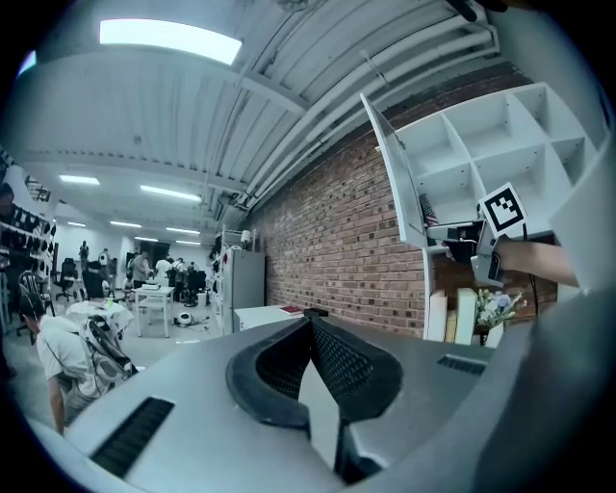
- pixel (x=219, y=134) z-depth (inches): 58
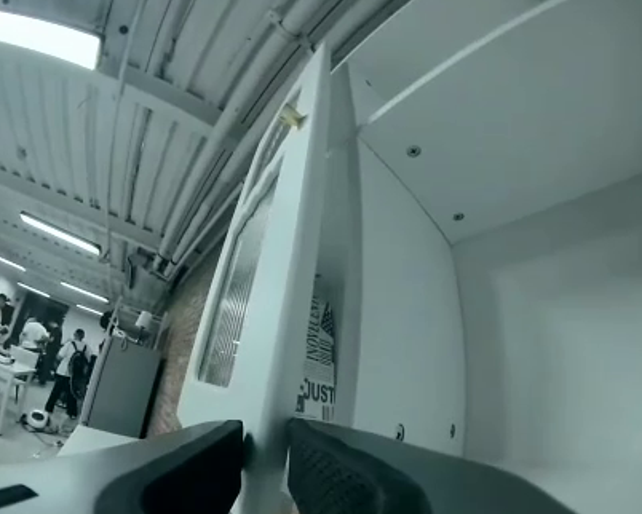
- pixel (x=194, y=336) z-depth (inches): 57
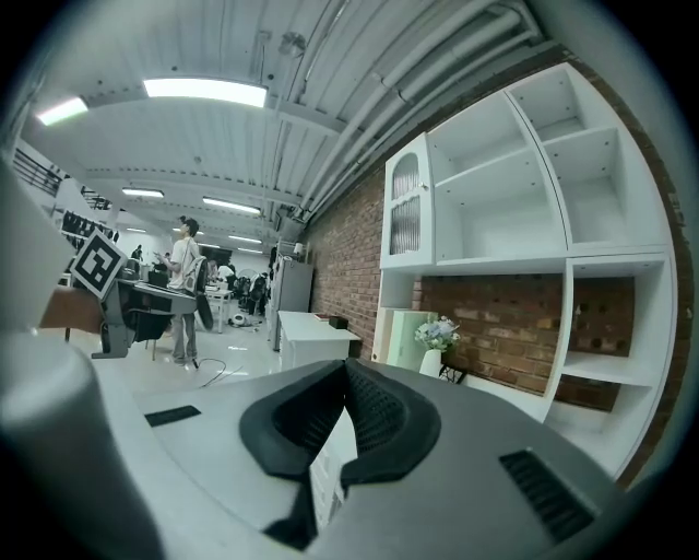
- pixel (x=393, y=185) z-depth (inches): 31
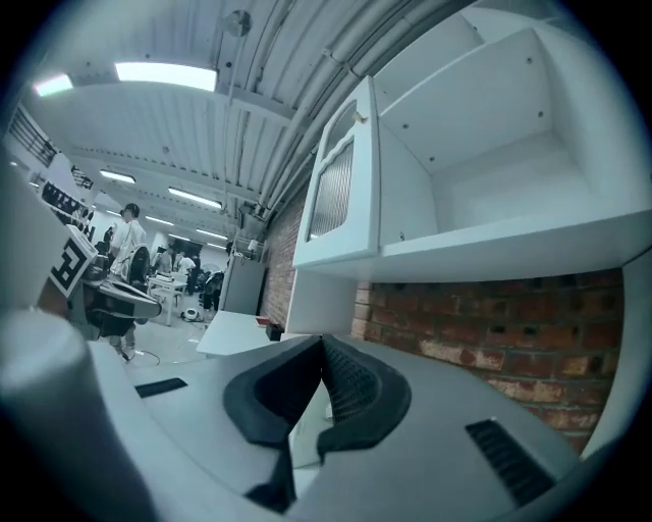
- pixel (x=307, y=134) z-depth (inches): 47
